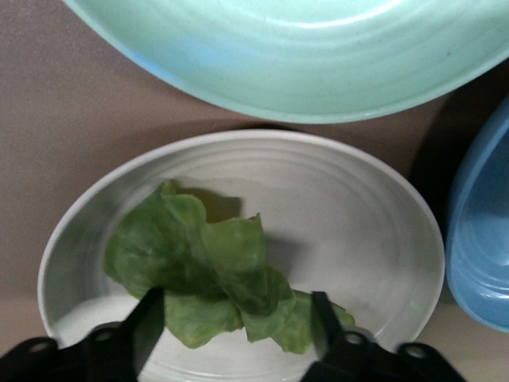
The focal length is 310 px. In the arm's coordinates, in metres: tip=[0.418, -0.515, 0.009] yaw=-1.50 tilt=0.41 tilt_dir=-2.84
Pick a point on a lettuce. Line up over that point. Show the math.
Lettuce: pixel (221, 286)
Spot straight below the gripper: (237, 311)
Error right in the image ≈ -0.007 m
Error up in the image ≈ 0.027 m
Image right, in the arm's axes = (cos(yaw), sin(yaw)) = (cos(-1.50), sin(-1.50)) = (0.071, -0.997)
Image up, in the arm's axes = (-sin(yaw), cos(yaw)) = (0.997, 0.071)
Move = error right * image right + error up * image up = -0.007 * (0.071, -0.997) + 0.027 * (0.997, 0.071) = (0.026, 0.009) m
Target = tip + move = (0.418, -0.515) + (0.026, 0.009) = (0.444, -0.506) m
Distance to move = sqrt(0.026^2 + 0.009^2) = 0.028 m
Lined up before moving (within 0.02 m)? 0.028 >= 0.02, so no
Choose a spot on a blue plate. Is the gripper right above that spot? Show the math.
Blue plate: pixel (478, 232)
Spot straight below the gripper: (237, 311)
Error right in the image ≈ 0.135 m
Error up in the image ≈ 0.033 m
Image right, in the arm's axes = (cos(yaw), sin(yaw)) = (cos(-1.50), sin(-1.50)) = (0.071, -0.997)
Image up, in the arm's axes = (-sin(yaw), cos(yaw)) = (0.997, 0.071)
Move = error right * image right + error up * image up = 0.135 * (0.071, -0.997) + 0.033 * (0.997, 0.071) = (0.042, -0.132) m
Target = tip + move = (0.418, -0.515) + (0.042, -0.132) = (0.460, -0.647) m
Distance to move = sqrt(0.042^2 + (-0.132)^2) = 0.139 m
Lined up (within 0.02 m)? 0.139 >= 0.02, so no
